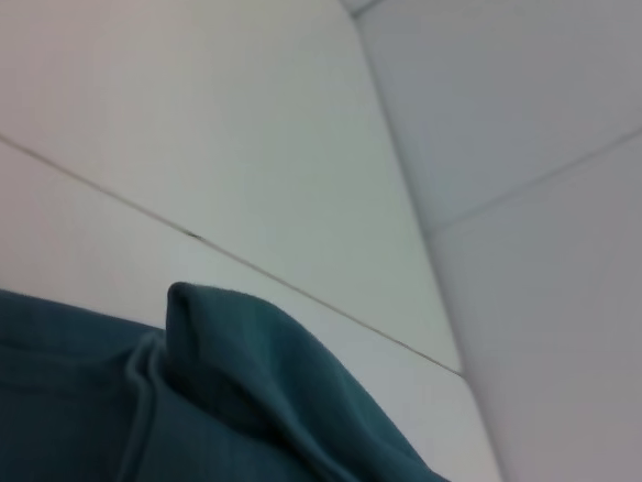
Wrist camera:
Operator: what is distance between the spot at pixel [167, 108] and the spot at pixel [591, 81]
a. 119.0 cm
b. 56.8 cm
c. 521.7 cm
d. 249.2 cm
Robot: b
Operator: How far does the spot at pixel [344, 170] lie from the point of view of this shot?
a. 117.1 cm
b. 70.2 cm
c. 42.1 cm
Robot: b
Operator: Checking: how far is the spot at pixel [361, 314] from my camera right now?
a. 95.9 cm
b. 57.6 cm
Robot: b
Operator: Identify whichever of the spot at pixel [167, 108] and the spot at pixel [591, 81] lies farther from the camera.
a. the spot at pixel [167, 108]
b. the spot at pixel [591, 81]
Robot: b
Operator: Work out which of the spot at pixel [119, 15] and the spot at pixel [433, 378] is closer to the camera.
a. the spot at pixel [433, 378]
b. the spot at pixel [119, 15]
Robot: b
